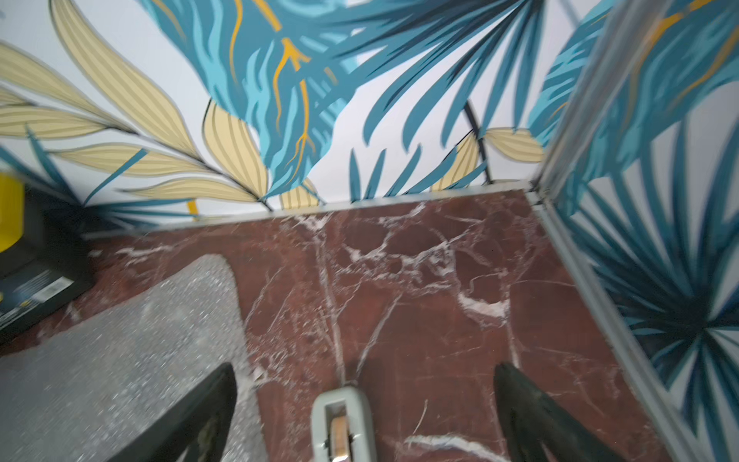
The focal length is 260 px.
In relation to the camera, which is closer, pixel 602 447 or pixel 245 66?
pixel 602 447

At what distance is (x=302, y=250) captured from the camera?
44.5 cm

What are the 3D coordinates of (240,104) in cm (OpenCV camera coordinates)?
(-18.0, -16.7, 37.9)

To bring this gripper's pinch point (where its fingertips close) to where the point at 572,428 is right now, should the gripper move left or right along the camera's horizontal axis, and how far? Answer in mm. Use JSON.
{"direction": "right", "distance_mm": 52}

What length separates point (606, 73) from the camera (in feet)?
1.118

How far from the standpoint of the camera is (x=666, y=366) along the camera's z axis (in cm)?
31.3

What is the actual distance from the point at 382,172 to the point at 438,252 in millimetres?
168

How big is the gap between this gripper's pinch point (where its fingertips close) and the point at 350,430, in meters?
0.207

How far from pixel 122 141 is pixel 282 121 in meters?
0.262

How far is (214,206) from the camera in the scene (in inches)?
20.41

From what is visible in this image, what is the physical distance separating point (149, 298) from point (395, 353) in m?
0.407

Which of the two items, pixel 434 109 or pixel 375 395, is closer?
pixel 375 395

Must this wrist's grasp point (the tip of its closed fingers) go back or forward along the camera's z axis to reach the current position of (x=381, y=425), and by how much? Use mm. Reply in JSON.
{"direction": "forward", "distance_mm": 199}

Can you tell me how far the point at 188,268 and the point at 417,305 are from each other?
15.44 inches

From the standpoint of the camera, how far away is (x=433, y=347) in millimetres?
333

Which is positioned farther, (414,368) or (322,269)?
(322,269)

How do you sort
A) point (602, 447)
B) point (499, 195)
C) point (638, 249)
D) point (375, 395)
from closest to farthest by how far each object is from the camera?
point (602, 447)
point (375, 395)
point (638, 249)
point (499, 195)

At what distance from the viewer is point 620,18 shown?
1.017ft

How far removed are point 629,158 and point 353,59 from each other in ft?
1.241

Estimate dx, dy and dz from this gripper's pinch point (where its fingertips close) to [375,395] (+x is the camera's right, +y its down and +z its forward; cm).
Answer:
(1.4, 13.7, 21.6)

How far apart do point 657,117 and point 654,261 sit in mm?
159

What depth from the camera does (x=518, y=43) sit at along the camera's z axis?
0.337m

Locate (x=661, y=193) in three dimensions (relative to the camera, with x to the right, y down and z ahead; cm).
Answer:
(34.9, -3.7, 30.2)

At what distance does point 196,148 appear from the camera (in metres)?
0.427

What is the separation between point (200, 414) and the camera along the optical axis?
0.075m

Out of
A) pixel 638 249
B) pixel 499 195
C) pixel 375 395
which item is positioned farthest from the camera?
pixel 499 195

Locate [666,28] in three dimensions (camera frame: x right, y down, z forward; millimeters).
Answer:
(330, -202, 281)
